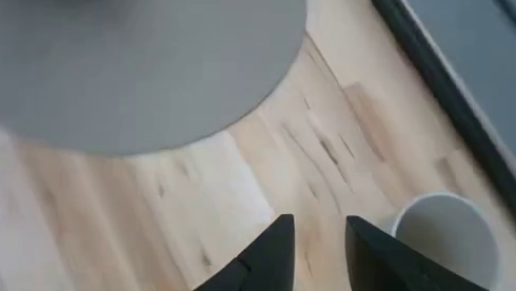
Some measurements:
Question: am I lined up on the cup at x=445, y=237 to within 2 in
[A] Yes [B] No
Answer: B

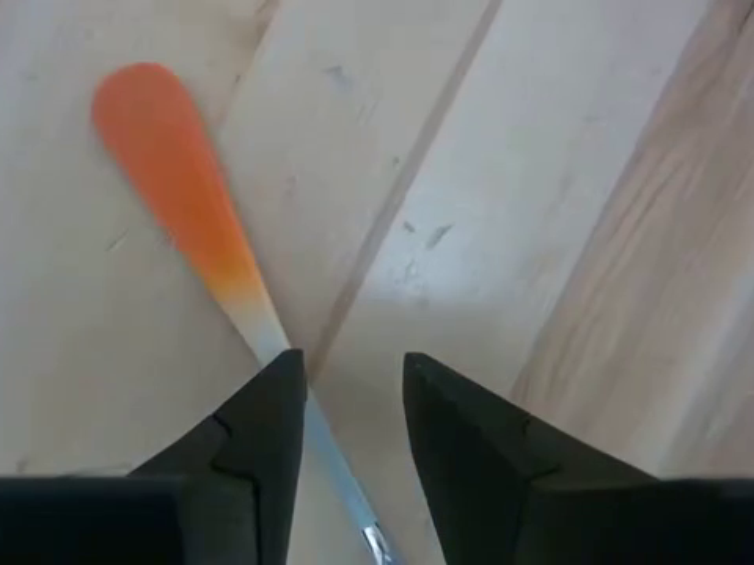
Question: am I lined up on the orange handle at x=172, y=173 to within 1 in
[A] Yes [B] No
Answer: B

